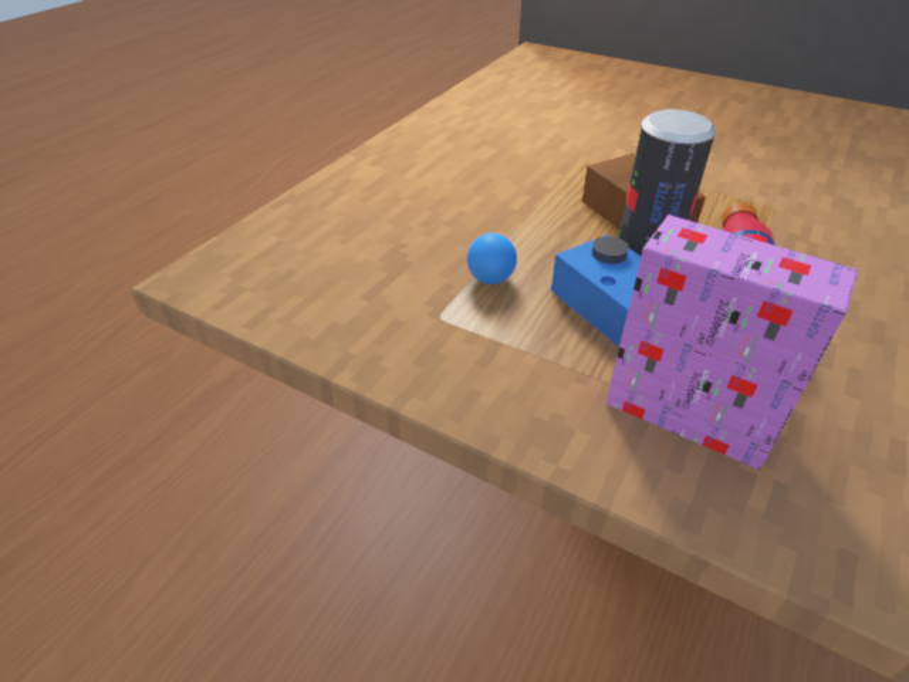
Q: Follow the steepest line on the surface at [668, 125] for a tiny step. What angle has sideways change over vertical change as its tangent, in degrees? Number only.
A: 88
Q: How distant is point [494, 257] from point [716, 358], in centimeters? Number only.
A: 20.2
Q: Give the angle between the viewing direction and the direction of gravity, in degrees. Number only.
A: 48
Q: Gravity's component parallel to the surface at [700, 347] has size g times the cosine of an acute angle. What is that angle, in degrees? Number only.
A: 0
